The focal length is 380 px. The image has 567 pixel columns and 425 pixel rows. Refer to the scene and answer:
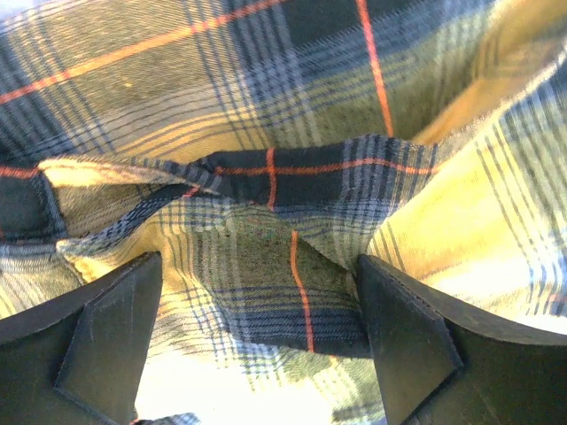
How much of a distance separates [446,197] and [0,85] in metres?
0.15

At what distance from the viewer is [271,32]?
0.12 meters

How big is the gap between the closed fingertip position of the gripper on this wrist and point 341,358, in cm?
5.0

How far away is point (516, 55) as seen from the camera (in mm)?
125

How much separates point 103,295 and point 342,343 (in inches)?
3.46

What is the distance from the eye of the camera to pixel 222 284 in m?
0.14

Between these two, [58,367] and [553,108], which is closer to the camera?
[58,367]

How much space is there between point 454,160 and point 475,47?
37 millimetres

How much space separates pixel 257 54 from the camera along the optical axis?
0.12m

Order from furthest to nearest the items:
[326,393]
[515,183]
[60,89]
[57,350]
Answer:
1. [326,393]
2. [515,183]
3. [60,89]
4. [57,350]

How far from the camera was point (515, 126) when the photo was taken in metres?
0.13

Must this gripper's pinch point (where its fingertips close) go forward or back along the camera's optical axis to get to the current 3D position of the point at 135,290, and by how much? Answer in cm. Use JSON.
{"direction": "back", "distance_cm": 3.3}

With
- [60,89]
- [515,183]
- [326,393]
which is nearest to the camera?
[60,89]

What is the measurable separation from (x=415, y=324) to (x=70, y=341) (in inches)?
3.08

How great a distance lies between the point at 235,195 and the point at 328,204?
0.03 m

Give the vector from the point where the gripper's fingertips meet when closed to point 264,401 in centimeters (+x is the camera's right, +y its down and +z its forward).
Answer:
(0.2, 5.9, 0.8)

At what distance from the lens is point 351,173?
0.12 metres

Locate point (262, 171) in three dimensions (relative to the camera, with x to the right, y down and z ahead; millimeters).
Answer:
(-7, -13, 124)

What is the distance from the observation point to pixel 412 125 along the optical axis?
13.5 centimetres

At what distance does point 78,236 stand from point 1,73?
0.06 meters

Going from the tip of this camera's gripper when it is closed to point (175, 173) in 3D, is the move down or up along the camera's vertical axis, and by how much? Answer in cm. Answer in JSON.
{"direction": "up", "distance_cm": 3.1}

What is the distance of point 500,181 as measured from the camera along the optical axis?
13.7cm

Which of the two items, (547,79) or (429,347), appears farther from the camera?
(547,79)

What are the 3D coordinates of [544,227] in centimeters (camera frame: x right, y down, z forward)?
(9.4, 0.6, 14.2)

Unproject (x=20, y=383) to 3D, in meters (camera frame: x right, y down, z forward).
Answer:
(-0.044, 0.029, 0.061)

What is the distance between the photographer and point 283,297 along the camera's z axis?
139mm

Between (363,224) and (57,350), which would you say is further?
(363,224)
